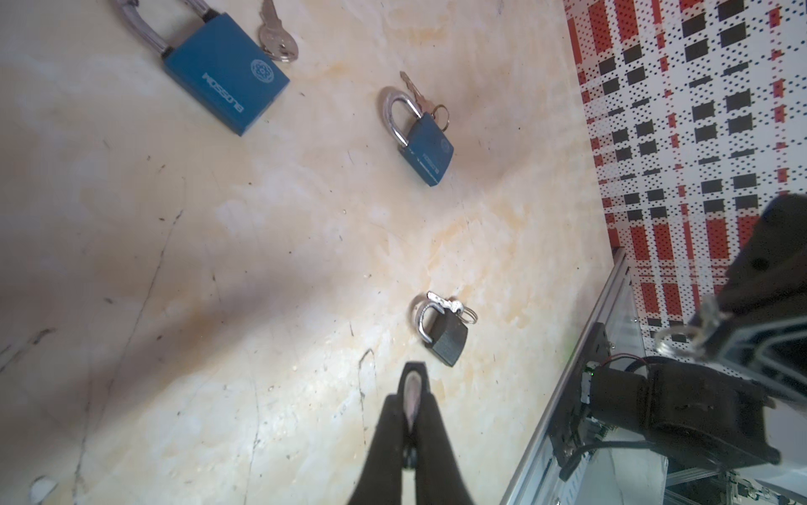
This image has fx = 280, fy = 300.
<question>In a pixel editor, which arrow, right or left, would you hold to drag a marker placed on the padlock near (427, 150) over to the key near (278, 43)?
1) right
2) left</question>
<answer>2)</answer>
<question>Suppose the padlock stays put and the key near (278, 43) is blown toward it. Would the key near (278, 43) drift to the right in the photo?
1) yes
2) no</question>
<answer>1)</answer>
